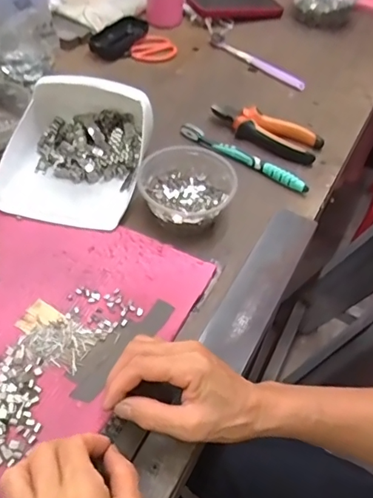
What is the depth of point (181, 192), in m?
0.520
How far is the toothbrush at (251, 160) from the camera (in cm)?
61.6
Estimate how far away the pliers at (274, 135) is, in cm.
64.4
